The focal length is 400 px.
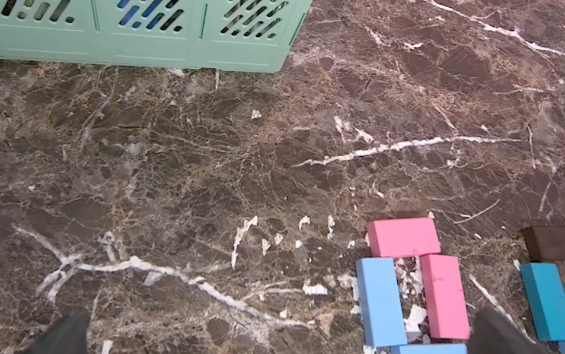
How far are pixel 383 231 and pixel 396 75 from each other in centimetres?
17.3

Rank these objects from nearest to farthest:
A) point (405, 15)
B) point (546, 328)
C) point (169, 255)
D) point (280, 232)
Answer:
point (169, 255) → point (280, 232) → point (546, 328) → point (405, 15)

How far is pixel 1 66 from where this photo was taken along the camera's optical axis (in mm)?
320

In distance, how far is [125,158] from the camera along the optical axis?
32.6cm

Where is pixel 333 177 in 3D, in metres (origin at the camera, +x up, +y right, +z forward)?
(0.002, 0.046, 0.374)

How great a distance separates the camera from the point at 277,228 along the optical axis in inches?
13.54

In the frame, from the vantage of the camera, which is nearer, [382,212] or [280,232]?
[280,232]

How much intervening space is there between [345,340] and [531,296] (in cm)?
18.7

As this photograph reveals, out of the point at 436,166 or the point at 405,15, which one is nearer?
the point at 436,166

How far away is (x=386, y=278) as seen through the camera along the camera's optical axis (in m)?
0.342

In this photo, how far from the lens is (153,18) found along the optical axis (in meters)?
0.296

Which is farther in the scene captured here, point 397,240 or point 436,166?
point 436,166

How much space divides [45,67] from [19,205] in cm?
11.1

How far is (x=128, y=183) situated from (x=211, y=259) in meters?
0.087

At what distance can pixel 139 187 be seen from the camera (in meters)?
0.322

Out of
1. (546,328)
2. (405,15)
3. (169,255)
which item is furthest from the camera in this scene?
(405,15)

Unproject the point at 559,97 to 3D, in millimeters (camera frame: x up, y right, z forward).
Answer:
(96, 350, 496)

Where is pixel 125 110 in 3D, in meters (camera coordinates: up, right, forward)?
(0.054, -0.135, 0.337)

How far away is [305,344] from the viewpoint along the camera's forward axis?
0.324 m

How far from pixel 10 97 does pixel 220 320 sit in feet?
0.766

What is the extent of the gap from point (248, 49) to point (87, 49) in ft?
0.444

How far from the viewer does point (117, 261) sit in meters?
0.303
